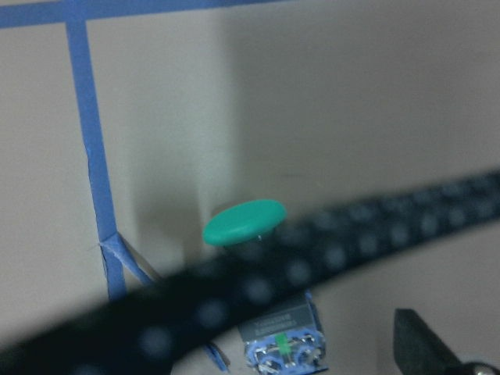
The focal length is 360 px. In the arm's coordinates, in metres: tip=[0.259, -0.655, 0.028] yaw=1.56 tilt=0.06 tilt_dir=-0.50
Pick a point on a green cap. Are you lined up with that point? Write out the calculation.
Green cap: pixel (247, 220)
Going straight down, the gripper lands at: (280, 318)
Gap right in the picture ≈ -0.014 m
Gap up in the picture ≈ 0.044 m
Picture right, in the arm's axes = (cos(yaw), sin(yaw)) = (cos(1.56), sin(1.56)) = (0.011, 1.000)
Picture up, in the arm's axes = (-sin(yaw), cos(yaw)) = (-1.000, 0.011)
Move = gap right · picture right + gap up · picture up = -0.014 · (0.011, 1.000) + 0.044 · (-1.000, 0.011) = (-0.044, -0.014) m
Target = tip + move = (0.259, -0.655) + (-0.044, -0.014) = (0.215, -0.669) m
Distance to move = √((-0.044)² + (-0.014)²) = 0.046 m
Lined up (within 0.02 m)? 0.046 ≥ 0.02, so no
